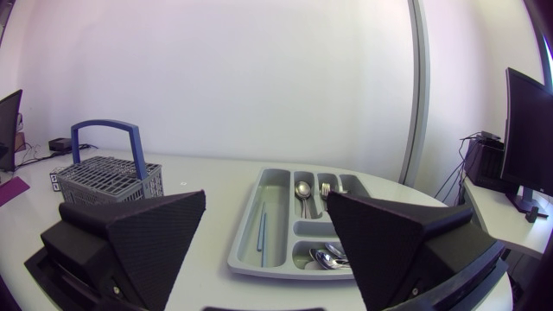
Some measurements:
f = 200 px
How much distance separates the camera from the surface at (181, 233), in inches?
Somewhere near 3 in.
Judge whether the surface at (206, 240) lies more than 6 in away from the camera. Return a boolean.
true
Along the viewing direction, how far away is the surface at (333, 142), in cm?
It's about 81 cm away.
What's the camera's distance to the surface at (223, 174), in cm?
Looks like 65 cm.
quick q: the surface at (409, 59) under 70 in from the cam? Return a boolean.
true
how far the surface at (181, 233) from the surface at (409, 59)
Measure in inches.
That's roughly 43 in.
